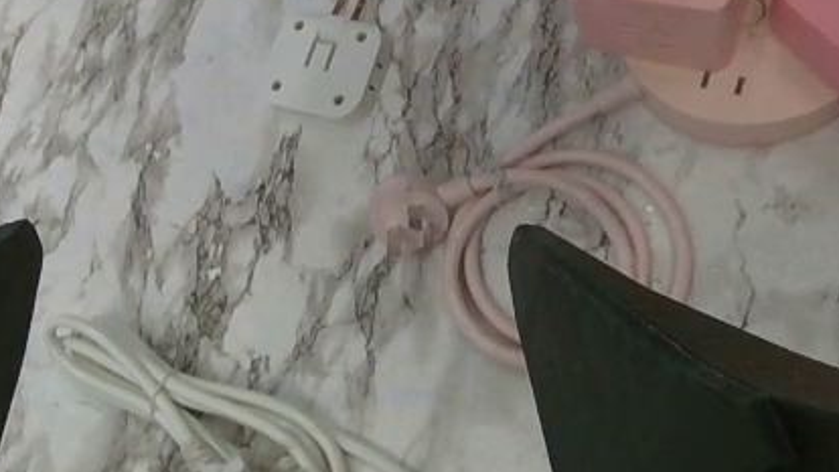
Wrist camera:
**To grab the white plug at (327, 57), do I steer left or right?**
Right

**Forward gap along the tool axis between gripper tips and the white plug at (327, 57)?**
236 millimetres

